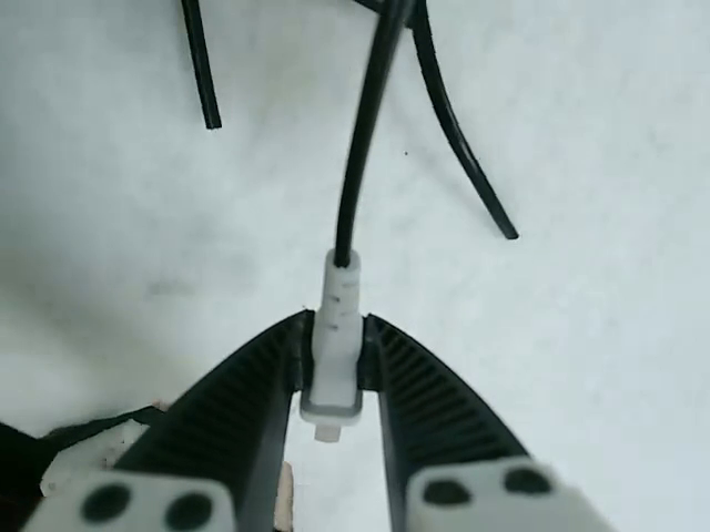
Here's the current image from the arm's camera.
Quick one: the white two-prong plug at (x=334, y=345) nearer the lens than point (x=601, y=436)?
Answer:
Yes
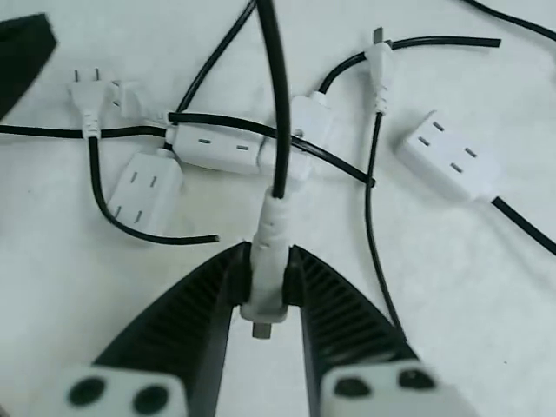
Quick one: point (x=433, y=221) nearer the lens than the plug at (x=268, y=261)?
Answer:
No
